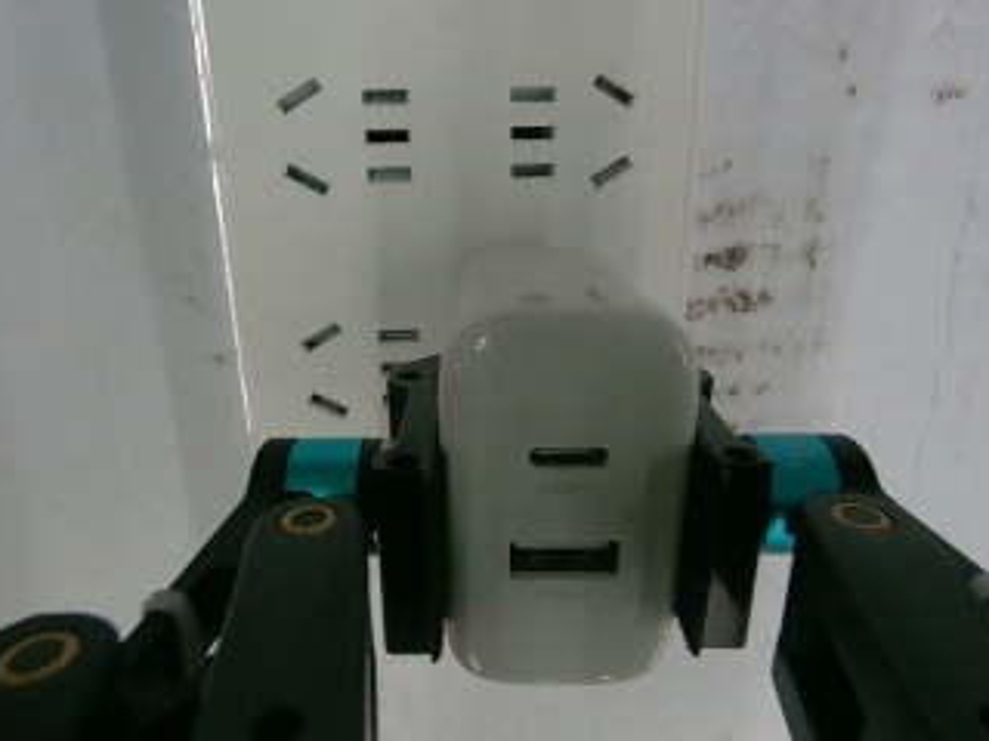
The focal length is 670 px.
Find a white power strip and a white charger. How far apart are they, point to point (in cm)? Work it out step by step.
White power strip: at (434, 128), depth ≈ 11.4 cm
White charger: at (570, 396), depth ≈ 7.9 cm
Difference in the image plane ≈ 4.8 cm
Depth difference = 11.4 − 7.9 = 3.5 cm
Total distance = √(difference in the image plane² + depth difference²) = √(4.8² + 3.5²) = 5.9 cm
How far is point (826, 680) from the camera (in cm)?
6.8
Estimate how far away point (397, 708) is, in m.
0.192
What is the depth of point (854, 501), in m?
0.074
